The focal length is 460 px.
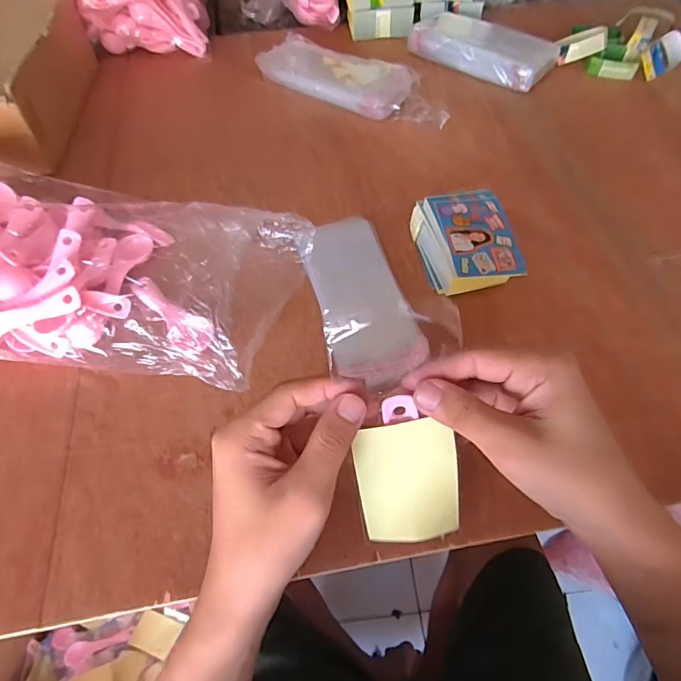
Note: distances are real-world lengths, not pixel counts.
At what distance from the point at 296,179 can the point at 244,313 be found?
20.9cm

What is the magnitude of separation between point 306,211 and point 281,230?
66 millimetres

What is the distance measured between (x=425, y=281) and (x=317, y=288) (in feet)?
0.353

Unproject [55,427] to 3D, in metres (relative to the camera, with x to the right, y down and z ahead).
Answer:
(-0.232, 0.071, 0.372)

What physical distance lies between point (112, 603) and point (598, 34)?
0.886 m

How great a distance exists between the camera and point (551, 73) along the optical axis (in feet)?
2.202

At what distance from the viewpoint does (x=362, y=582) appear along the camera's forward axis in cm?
115.7

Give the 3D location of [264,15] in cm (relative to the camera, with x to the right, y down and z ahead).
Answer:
(-12.0, -51.3, 72.1)

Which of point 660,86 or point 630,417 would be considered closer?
point 630,417

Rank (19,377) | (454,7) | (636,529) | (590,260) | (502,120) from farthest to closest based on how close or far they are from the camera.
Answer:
(454,7) → (502,120) → (590,260) → (19,377) → (636,529)

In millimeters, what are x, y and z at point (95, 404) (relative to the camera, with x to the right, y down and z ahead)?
(-206, 54, 385)

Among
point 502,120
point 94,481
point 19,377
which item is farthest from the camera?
point 502,120

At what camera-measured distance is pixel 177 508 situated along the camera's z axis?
1.119ft

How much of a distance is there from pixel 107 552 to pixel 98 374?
0.153 meters

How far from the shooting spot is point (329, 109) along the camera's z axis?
2.046 ft

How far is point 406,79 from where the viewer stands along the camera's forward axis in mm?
617

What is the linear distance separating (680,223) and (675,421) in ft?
0.832

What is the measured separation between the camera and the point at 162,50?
72.9cm

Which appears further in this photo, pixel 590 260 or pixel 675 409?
pixel 590 260

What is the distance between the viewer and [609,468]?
0.225 m

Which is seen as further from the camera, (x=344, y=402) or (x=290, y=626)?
(x=290, y=626)

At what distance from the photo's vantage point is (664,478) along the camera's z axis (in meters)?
0.347

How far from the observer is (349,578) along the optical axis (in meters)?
1.149
